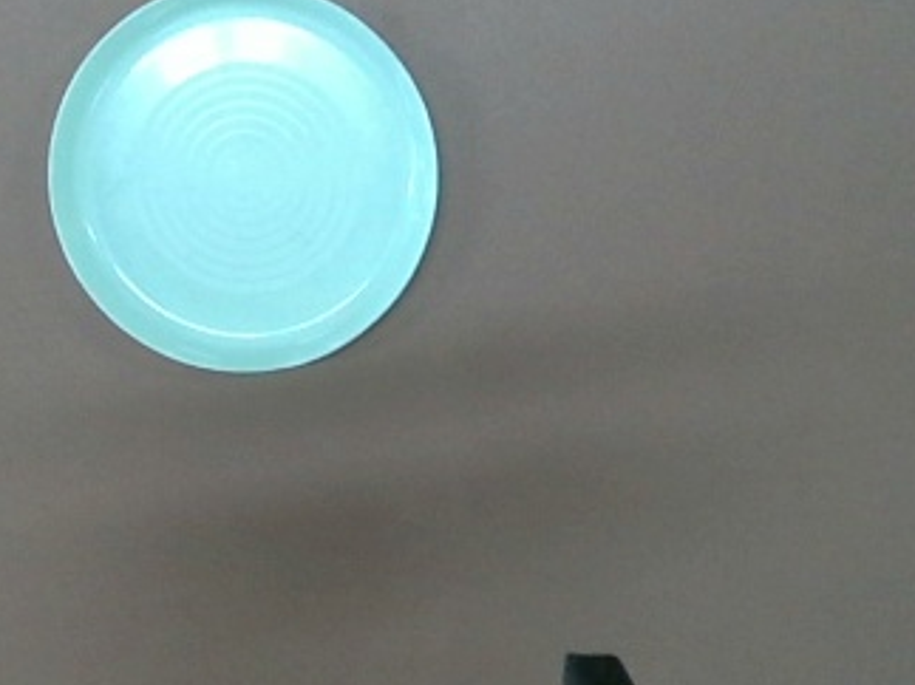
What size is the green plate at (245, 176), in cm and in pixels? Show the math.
Actual size ≈ 18.5 cm
Edges: (81, 68), (406, 285)
Size in pixels = √((406 - 81)² + (285 - 68)²) = 391 px
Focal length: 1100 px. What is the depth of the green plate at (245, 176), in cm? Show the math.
Distance from the camera = focal length × actual size / size in pixels = 1100 × 18.5 / 391 = 52.0 cm
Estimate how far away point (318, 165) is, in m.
0.52
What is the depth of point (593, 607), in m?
0.55
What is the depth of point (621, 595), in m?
0.55
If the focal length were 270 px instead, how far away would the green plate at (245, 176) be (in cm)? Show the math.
Distance from the camera = focal length × actual size / size in pixels = 270 × 18.5 / 391 = 12.8 cm
